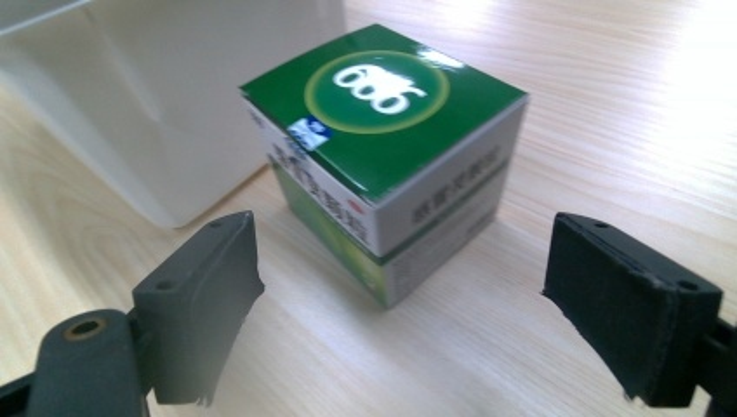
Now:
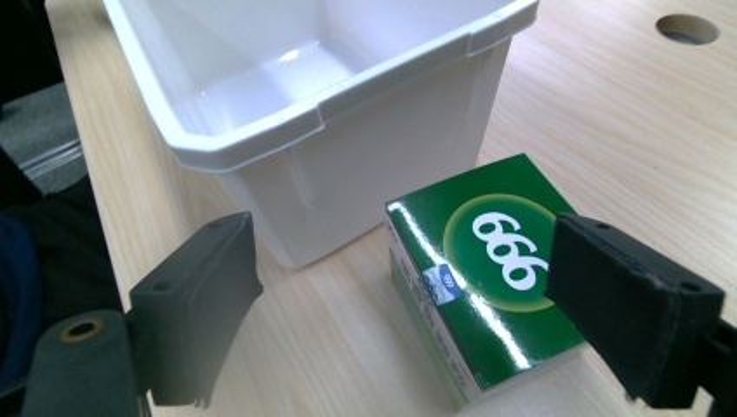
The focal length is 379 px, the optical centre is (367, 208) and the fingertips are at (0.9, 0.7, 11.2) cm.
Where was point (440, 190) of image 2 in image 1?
[296, 64]
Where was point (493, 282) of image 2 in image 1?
[364, 115]
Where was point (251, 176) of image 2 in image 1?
[51, 62]
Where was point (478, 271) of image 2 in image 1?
[347, 111]
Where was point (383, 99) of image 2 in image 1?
out of view
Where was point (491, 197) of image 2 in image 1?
[350, 56]
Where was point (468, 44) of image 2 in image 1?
out of view
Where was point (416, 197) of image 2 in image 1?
[272, 75]
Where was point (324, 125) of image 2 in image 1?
out of view
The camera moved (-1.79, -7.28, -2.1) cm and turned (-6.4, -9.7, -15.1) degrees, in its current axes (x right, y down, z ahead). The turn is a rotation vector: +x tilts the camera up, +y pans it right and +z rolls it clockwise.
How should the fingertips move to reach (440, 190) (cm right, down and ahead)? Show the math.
In image 1: (296, 64)
Lens distortion: small
Corrected for the turn = (296, 64) rotated by (6.4, 9.7, 15.1) degrees = (405, 9)
Parallax in y = 9 - 190 = -181 px
Pixels from centre = 9 - 208 = -199 px
Depth = (focal length * move down - pixels from centre * move ahead) / parallax = (379 * (-7.28) - (-199) * (-2.1)) / (-181) = (-2759.12 - 417.9) / (-181) = -3177.02 / (-181) = 17.6 cm
Right of the camera = (x - centre x) * depth / focal length = (440 - 367) * 17.6 / 379 = 3.4 cm
Down from the camera = (y - centre y) * depth / focal length = (190 - 208) * 17.6 / 379 = -0.8 cm
Offset = (right, down, depth) - fingertips = (3.4, -0.8, 17.6) - (0.9, 0.7, 11.2) = (2.5, -1.5, 6.4) cm
Between the fingers? no
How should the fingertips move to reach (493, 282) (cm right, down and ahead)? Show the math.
In image 1: (364, 115)
Lens distortion: small
Corrected for the turn = (364, 115) rotated by (6.4, 9.7, 15.1) degrees = (461, 78)
Parallax in y = 78 - 282 = -204 px
Pixels from centre = 78 - 208 = -130 px
Depth = (focal length * move down - pixels from centre * move ahead) / parallax = (379 * (-7.28) - (-130) * (-2.1)) / (-204) = (-2759.12 - 273) / (-204) = -3032.12 / (-204) = 14.9 cm
Right of the camera = (x - centre x) * depth / focal length = (493 - 367) * 14.9 / 379 = 5.0 cm
Down from the camera = (y - centre y) * depth / focal length = (282 - 208) * 14.9 / 379 = 2.9 cm
Offset = (right, down, depth) - fingertips = (5.0, 2.9, 14.9) - (0.9, 0.7, 11.2) = (4.1, 2.2, 3.7) cm
Between the fingers? no
